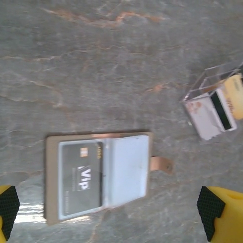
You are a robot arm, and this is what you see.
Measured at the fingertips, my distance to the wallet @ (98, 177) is 165 mm.
